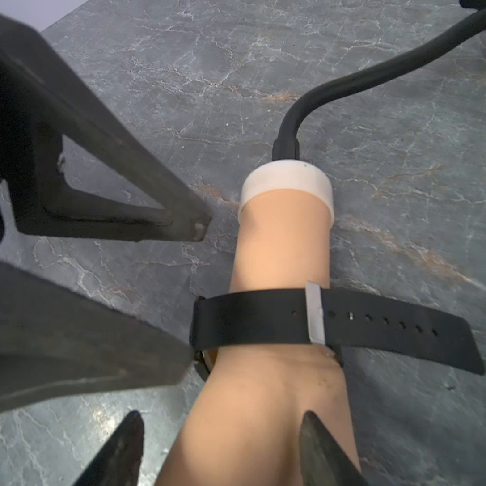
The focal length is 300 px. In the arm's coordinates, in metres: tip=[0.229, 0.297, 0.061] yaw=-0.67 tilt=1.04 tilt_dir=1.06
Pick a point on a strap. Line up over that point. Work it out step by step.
Strap: pixel (254, 317)
Going straight down, the gripper lands at: (220, 432)
Error right in the picture ≈ 0.014 m
Error up in the picture ≈ 0.031 m
Picture right, in the arm's axes = (cos(yaw), sin(yaw)) = (cos(-0.67), sin(-0.67)) = (0.784, -0.621)
Picture up, in the arm's axes = (-sin(yaw), cos(yaw)) = (0.621, 0.784)
Move = error right × picture right + error up × picture up = 0.014 × (0.784, -0.621) + 0.031 × (0.621, 0.784) = (0.030, 0.016) m
New position = tip + move = (0.229, 0.297) + (0.030, 0.016) = (0.259, 0.313) m
Length of the move = √(0.030² + 0.016²) = 0.034 m
Lined up before moving (within 0.02 m)? 0.034 ≥ 0.02, so no
